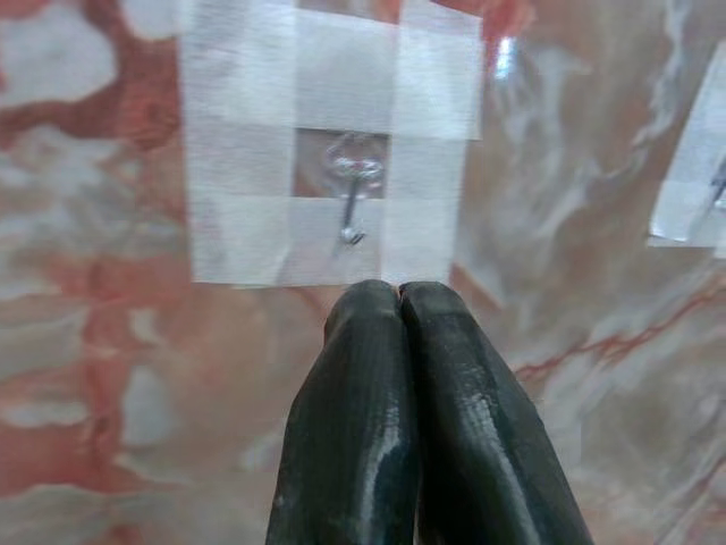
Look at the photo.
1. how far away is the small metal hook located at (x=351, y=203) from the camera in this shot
16.3 cm
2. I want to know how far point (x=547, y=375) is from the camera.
24.1 cm
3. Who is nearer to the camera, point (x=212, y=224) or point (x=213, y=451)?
Point (x=212, y=224)
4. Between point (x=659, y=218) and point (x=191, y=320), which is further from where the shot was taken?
Point (x=659, y=218)
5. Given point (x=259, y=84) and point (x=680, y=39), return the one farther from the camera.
Point (x=680, y=39)
